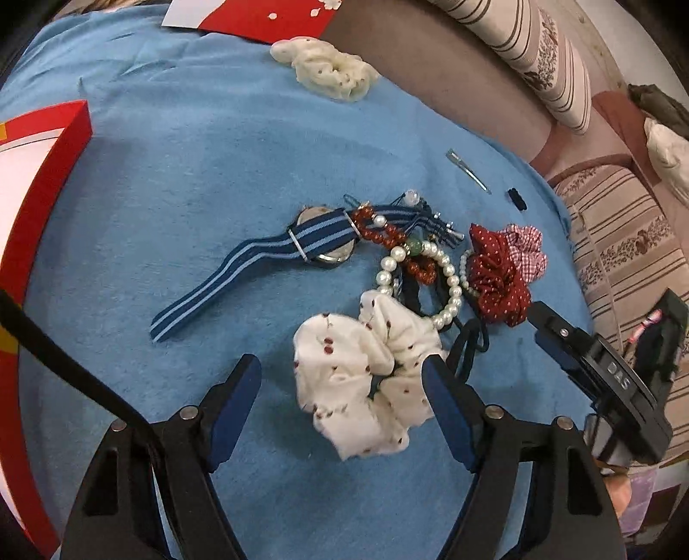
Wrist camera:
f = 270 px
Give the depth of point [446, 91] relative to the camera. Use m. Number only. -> 0.361
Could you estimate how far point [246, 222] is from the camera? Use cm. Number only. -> 13.6
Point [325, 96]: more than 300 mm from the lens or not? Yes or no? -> No.
